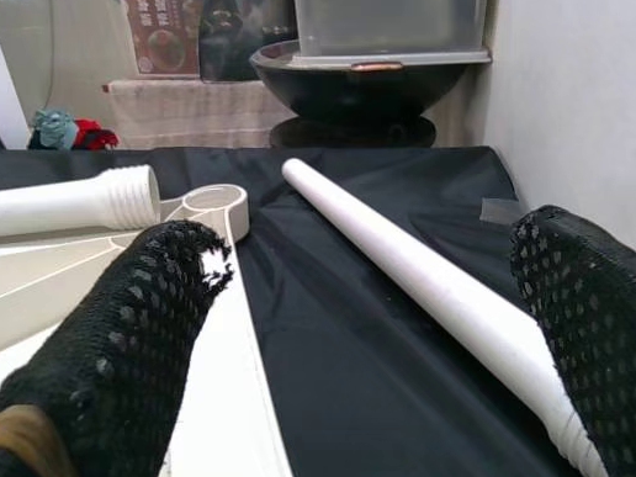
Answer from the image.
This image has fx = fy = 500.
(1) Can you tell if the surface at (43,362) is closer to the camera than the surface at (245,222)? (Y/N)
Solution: Y
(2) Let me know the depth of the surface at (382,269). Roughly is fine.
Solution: 34 centimetres
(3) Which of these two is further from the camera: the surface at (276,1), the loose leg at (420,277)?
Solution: The surface at (276,1)
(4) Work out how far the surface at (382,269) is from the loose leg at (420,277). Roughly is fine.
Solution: 4 centimetres
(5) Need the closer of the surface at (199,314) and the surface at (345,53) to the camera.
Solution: The surface at (199,314)
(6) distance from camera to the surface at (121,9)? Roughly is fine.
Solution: 111 centimetres
